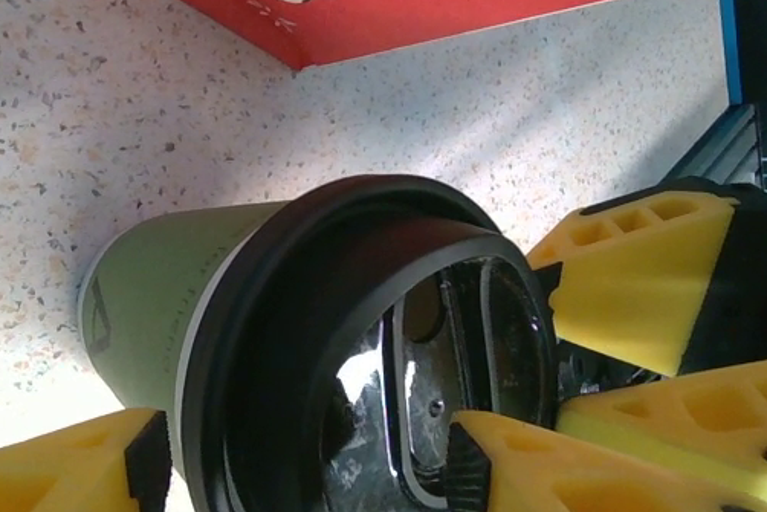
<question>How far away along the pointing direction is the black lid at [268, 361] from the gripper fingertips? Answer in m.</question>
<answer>0.009</answer>
